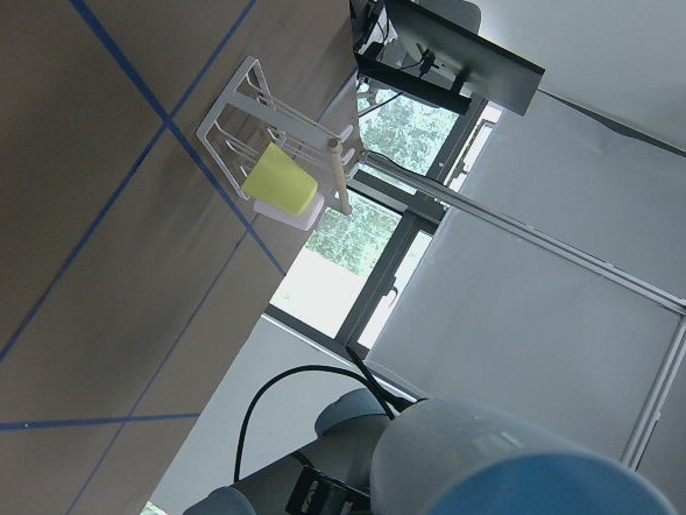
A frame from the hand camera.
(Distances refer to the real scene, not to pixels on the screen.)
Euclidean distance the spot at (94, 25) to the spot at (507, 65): 72.5 centimeters.
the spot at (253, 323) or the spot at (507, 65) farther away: The spot at (253, 323).
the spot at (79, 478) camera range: 87.2 centimeters.
